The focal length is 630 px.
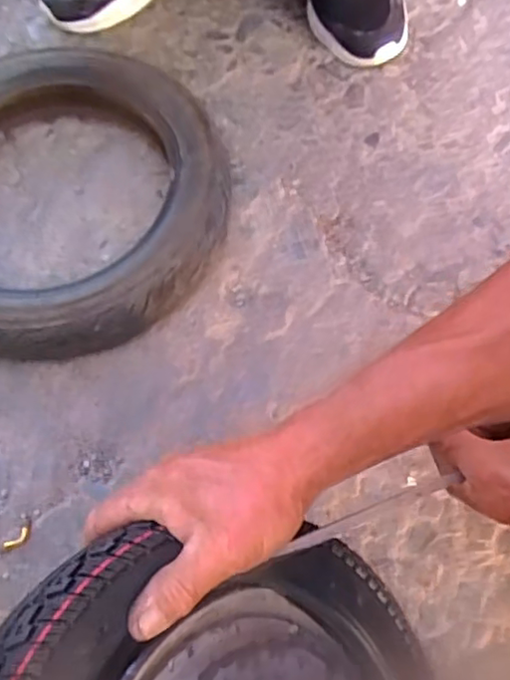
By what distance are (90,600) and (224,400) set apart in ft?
1.050

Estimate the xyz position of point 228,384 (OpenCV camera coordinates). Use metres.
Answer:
(-0.026, 0.045, 0.609)

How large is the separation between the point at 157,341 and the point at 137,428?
0.295ft

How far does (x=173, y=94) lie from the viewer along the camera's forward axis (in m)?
0.691

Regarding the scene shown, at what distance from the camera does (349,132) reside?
0.737m

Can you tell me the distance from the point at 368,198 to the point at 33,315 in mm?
367

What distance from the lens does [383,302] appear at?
25.25 inches

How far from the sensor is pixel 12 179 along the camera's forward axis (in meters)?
0.743

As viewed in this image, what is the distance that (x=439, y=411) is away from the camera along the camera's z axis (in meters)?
0.319

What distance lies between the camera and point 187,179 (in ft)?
2.094

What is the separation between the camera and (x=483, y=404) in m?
0.316

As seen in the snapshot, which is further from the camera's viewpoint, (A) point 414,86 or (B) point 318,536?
(A) point 414,86

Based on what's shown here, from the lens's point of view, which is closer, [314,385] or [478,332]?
[478,332]

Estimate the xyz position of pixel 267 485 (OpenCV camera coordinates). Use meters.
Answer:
(0.007, 0.077, 0.324)

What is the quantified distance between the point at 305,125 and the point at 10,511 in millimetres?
520

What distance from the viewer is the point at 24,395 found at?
60.6 cm

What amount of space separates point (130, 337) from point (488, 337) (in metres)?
0.383

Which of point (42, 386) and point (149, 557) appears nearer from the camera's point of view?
point (149, 557)

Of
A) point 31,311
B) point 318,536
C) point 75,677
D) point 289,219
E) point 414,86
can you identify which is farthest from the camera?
point 414,86

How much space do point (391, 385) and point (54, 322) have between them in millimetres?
358

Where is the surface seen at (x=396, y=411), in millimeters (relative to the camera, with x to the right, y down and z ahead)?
(73, 38, 320)

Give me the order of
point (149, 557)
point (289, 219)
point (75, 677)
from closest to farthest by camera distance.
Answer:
point (75, 677)
point (149, 557)
point (289, 219)

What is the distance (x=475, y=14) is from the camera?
31.92 inches
